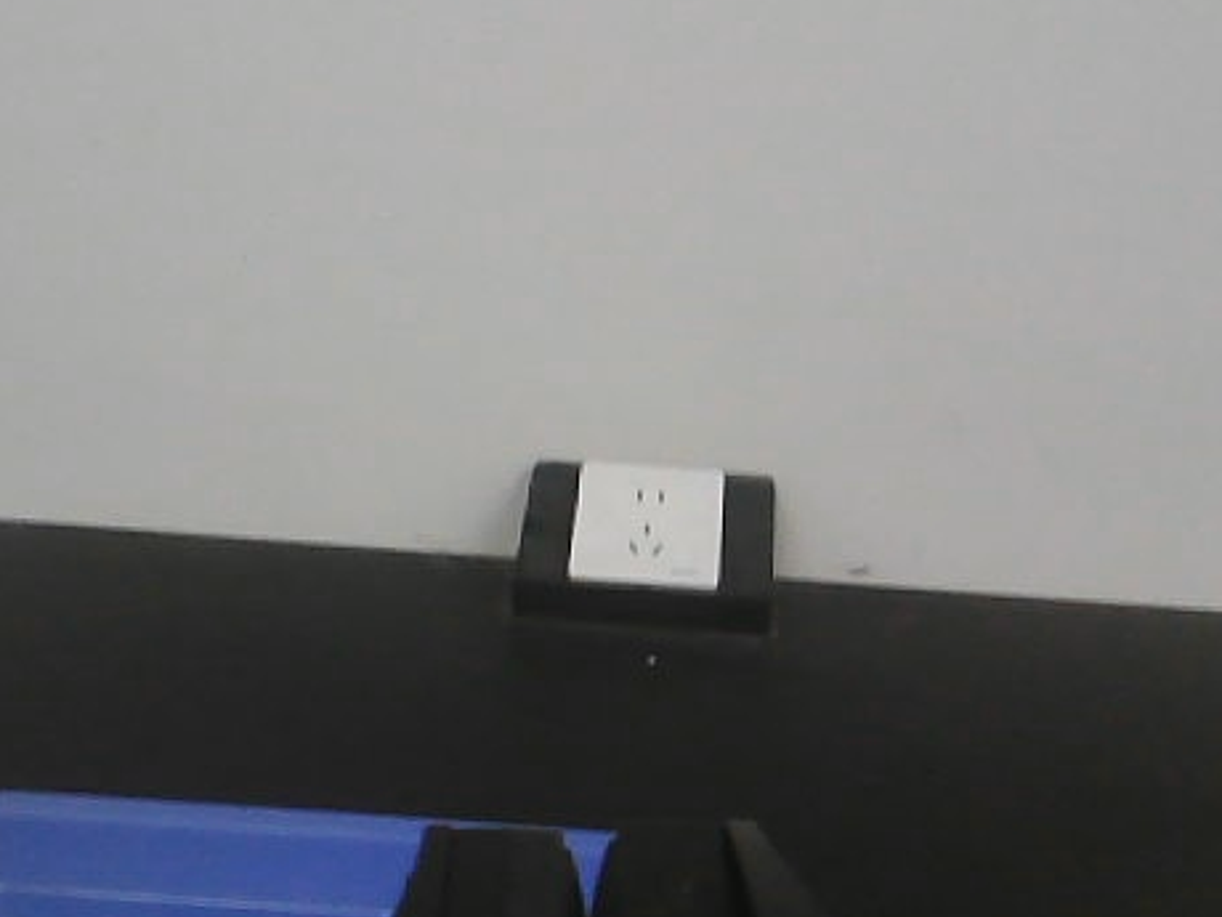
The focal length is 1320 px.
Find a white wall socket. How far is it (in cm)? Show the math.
Position in the image: (649, 522)
Edge pixels: (574, 520), (720, 531)
Span in pixels = sqrt((720 - 574)**2 + (531 - 520)**2) = 146 px
Actual span ~ 8.6 cm
Distance = focal length * actual span / span in pixels = 1320 * 8.6 / 146 = 77.8 cm
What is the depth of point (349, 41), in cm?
73.5
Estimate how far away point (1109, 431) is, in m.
0.78
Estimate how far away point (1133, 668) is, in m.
0.72
